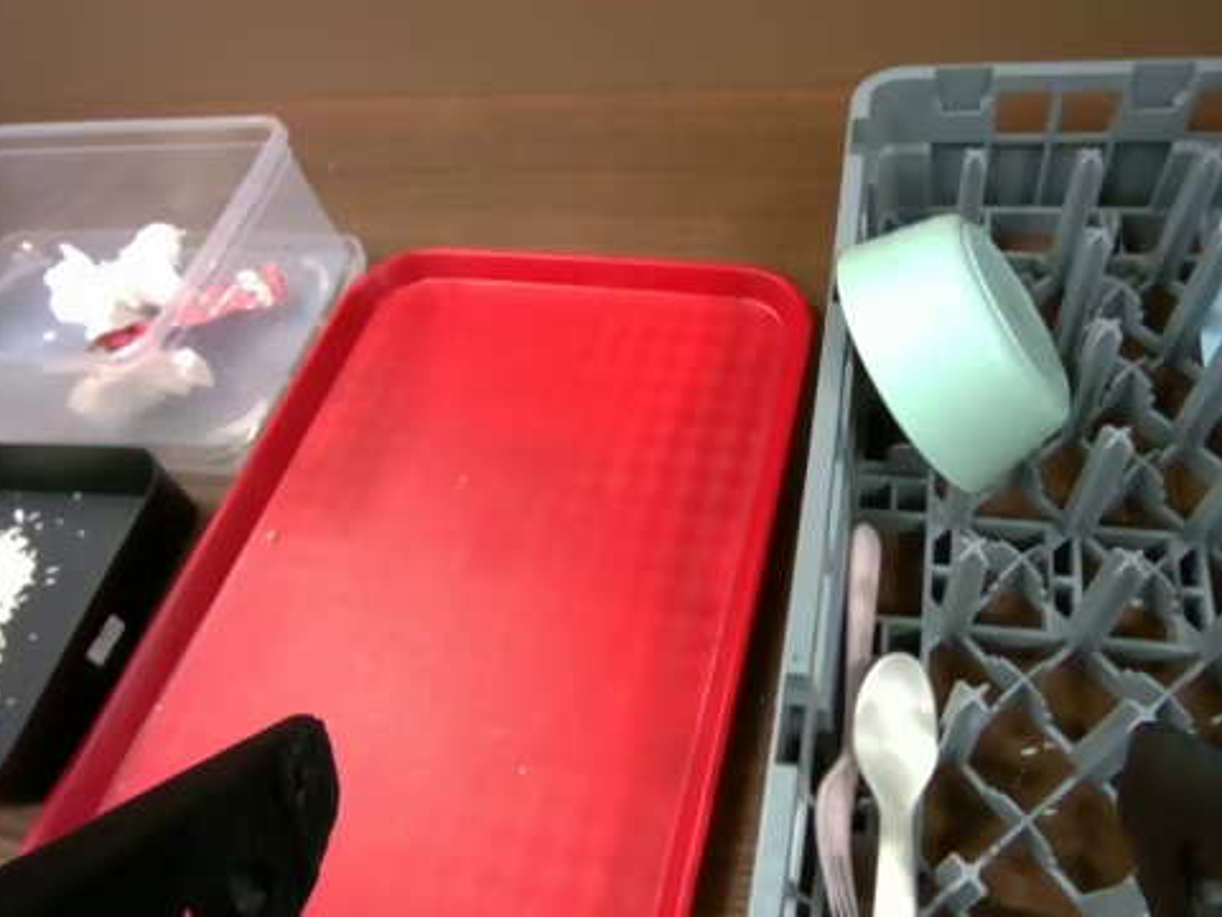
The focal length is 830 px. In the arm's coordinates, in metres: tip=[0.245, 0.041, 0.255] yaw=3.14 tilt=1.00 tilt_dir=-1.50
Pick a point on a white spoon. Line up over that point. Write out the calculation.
White spoon: at (897, 722)
Where the gripper would land: (798, 890)
Error right in the picture ≈ 0.037 m
Error up in the picture ≈ 0.061 m
Picture right, in the arm's axes = (cos(yaw), sin(yaw)) = (cos(3.14), sin(3.14)) = (-1.000, 0.002)
Picture up, in the arm's axes = (-sin(yaw), cos(yaw)) = (-0.002, -1.000)
Move = error right * picture right + error up * picture up = 0.037 * (-1.000, 0.002) + 0.061 * (-0.002, -1.000) = (-0.037, -0.061) m
New position = tip + move = (0.245, 0.041) + (-0.037, -0.061) = (0.208, -0.020) m
Distance to move = sqrt((-0.037)^2 + (-0.061)^2) = 0.071 m
Lined up to begin with (within 0.02 m)? 0.071 >= 0.02, so no
